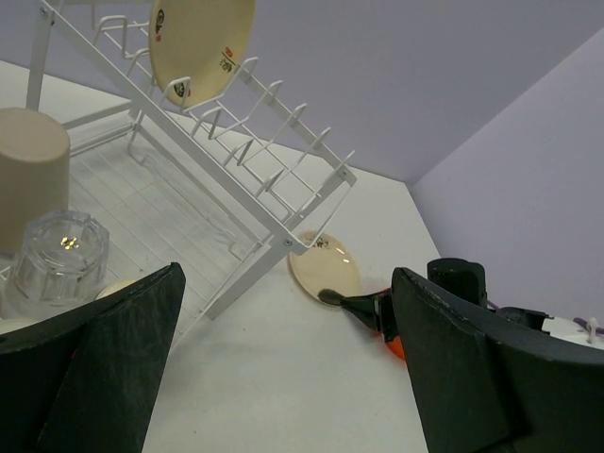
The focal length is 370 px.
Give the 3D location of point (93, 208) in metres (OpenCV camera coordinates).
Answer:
(-0.273, -0.028, 0.485)

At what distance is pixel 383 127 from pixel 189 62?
599 mm

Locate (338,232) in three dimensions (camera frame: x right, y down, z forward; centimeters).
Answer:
(7.8, 0.8, 76.5)

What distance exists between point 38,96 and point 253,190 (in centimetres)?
37.8

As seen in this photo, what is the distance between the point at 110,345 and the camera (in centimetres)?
9.5

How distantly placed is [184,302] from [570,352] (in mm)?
476

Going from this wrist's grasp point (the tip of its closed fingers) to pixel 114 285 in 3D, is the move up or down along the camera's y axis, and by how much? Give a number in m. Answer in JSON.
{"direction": "down", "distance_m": 0.032}

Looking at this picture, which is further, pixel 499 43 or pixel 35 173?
pixel 499 43

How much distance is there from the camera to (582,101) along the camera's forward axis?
78.2 cm

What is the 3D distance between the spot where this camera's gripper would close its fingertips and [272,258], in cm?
18.6

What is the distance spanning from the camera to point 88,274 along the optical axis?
12.55 inches

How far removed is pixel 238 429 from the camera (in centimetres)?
43.9

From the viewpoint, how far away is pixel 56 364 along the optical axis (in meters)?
0.074

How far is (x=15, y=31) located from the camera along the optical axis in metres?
0.514

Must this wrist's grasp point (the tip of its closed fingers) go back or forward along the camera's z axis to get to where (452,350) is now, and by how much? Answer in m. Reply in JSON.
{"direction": "back", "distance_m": 0.059}

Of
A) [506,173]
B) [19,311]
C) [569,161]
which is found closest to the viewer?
[19,311]

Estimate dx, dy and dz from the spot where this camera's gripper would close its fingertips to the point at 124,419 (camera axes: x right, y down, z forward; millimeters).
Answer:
(-43, 35, -48)

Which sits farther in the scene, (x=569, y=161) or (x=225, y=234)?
(x=569, y=161)

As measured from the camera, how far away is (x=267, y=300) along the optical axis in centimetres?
56.8

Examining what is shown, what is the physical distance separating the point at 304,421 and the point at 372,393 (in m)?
0.141

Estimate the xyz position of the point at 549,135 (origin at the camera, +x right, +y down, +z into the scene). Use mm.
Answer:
(563, -211, 825)

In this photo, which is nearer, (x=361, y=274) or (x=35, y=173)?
(x=35, y=173)

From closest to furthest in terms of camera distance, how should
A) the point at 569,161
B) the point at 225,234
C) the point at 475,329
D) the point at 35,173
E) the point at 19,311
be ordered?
1. the point at 475,329
2. the point at 35,173
3. the point at 19,311
4. the point at 225,234
5. the point at 569,161

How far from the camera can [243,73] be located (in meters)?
0.425

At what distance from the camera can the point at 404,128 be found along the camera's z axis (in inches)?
34.90

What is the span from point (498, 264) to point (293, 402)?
0.639m
